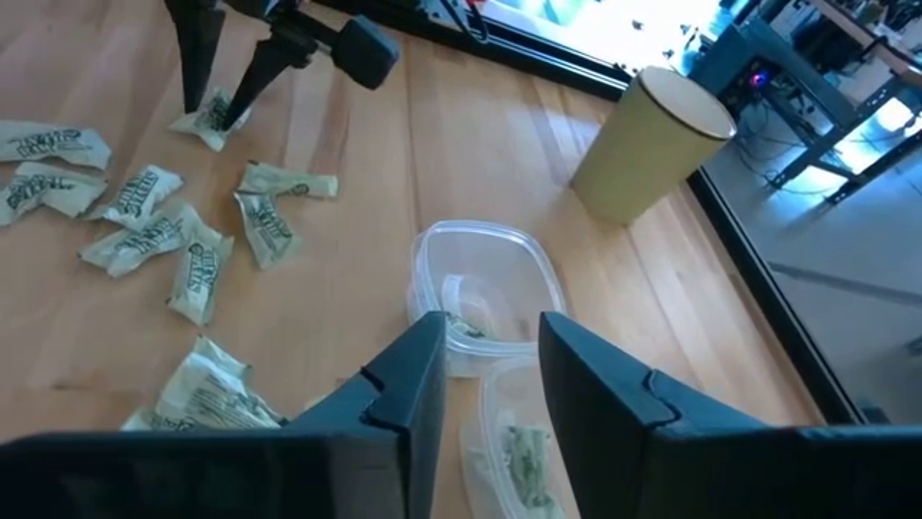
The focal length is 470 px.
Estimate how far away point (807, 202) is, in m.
2.864
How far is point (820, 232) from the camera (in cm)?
267.2
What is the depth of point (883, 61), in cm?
253.2
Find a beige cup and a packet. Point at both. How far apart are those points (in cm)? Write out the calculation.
Beige cup: pixel (667, 129), depth ≈ 36.6 cm
Packet: pixel (274, 240), depth ≈ 28.0 cm
Gap in the image plane ≈ 28.8 cm
Depth gap = 36.6 - 28.0 = 8.6 cm
Total distance = sqrt(gap in the image plane^2 + depth gap^2) = sqrt(28.8^2 + 8.6^2) = 30.1 cm
